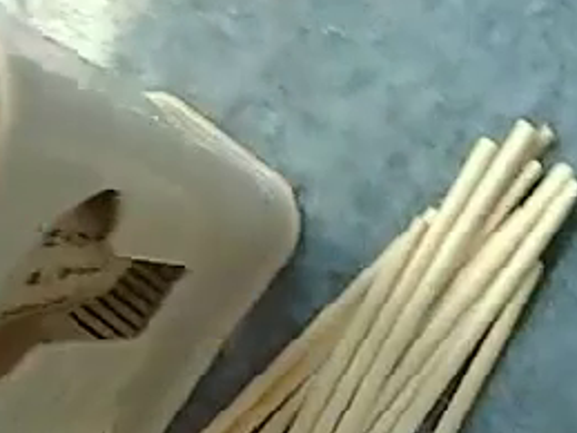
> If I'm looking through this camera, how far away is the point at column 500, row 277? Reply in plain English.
Approximately 27.4 centimetres.
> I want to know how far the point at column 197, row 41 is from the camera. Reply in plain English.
Depth: 31.8 centimetres.
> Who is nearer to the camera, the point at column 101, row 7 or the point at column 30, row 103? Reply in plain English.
the point at column 30, row 103
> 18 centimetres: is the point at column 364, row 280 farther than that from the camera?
yes
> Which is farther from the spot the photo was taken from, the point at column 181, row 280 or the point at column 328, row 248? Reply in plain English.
The point at column 328, row 248, I'd say.
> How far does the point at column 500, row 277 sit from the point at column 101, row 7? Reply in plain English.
Estimated: 15.2 centimetres.
